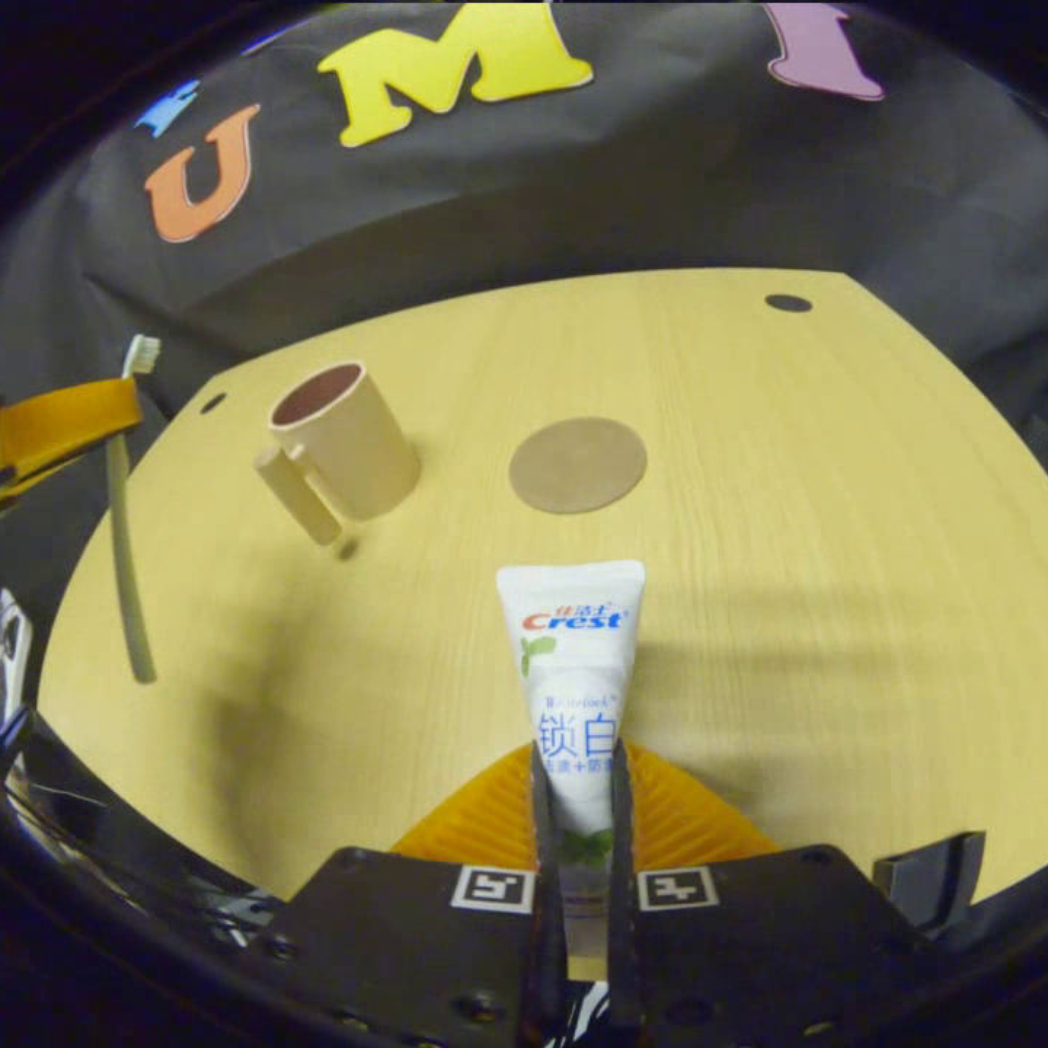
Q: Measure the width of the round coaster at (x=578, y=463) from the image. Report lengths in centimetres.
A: 9.2 cm
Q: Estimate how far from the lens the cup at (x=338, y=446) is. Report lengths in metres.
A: 0.260 m
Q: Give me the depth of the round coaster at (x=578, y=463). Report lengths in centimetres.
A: 30.8 cm
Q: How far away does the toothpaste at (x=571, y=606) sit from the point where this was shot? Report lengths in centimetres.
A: 14.8 cm
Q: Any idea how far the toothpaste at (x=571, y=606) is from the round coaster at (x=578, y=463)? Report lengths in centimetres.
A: 17.9 cm
